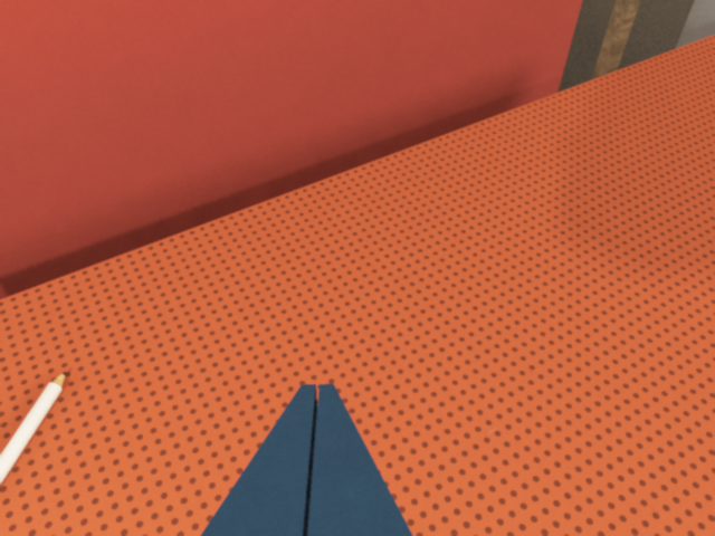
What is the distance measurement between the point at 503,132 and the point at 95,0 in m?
0.39

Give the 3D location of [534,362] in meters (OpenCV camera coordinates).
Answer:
(0.118, 0.063, 0.422)

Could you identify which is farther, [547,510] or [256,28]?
[256,28]

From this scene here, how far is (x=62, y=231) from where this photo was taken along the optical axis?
68.8 centimetres

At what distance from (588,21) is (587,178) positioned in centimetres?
228.0

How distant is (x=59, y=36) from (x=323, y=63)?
0.28 meters

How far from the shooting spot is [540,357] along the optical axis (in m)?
0.42

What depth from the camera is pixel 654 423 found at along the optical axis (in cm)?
39.2

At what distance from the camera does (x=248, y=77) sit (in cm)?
69.0

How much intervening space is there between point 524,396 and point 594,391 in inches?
1.82

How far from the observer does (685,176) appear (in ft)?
1.84

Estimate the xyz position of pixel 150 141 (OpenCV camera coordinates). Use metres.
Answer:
(-0.221, -0.135, 0.676)

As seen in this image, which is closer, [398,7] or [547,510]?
[547,510]

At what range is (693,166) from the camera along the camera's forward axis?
22.43 inches

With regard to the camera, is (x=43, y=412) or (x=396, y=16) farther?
(x=396, y=16)

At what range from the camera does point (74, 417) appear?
39.1 cm

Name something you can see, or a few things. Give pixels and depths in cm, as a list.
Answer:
- pen (29, 426): 37.7 cm

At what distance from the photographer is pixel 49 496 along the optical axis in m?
0.36
